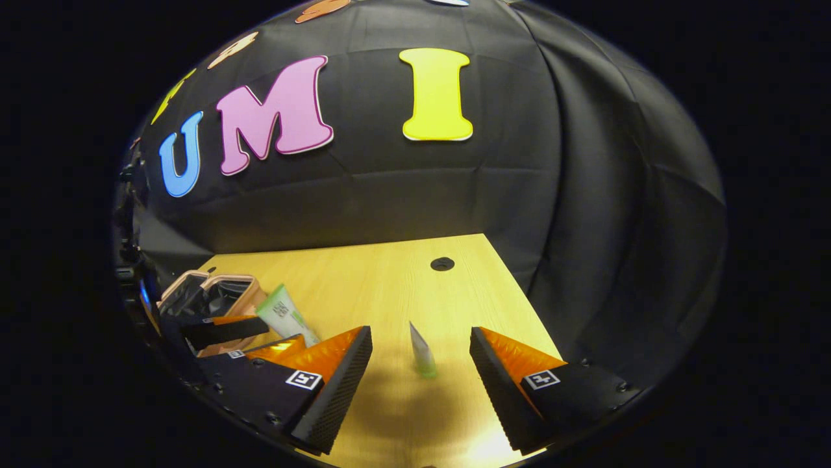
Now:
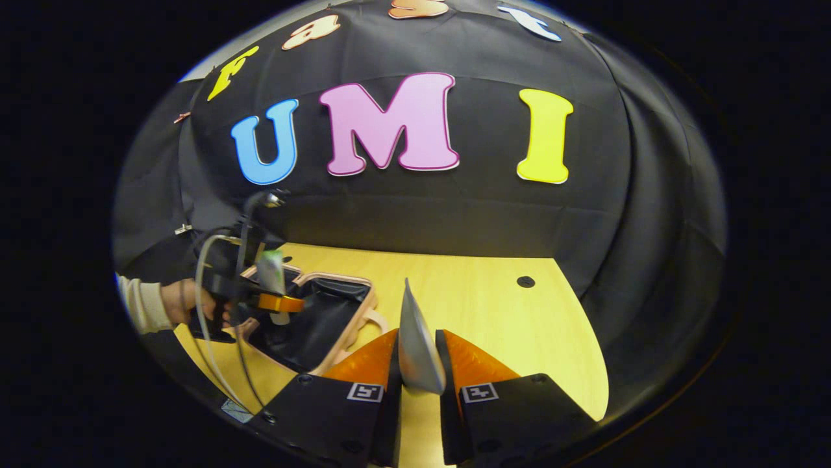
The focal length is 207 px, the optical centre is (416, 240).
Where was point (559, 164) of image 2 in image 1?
[458, 118]
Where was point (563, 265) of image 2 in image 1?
[496, 240]
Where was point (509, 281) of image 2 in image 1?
[421, 266]
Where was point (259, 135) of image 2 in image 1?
[176, 150]
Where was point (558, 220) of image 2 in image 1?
[474, 184]
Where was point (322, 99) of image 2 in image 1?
[218, 106]
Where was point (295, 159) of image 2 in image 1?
[199, 167]
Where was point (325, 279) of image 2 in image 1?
[226, 281]
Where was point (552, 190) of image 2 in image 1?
[455, 149]
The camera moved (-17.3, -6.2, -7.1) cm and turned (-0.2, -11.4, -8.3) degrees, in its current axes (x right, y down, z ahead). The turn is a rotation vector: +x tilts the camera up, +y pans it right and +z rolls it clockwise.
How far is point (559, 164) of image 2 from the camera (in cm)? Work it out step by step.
Match in image 1: (458, 118)
Lens distortion: too large to triangulate
Depth ≈ 44.0 cm
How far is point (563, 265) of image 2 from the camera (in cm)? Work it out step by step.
Match in image 1: (496, 240)
Lens distortion: too large to triangulate
Depth ≈ 61.8 cm
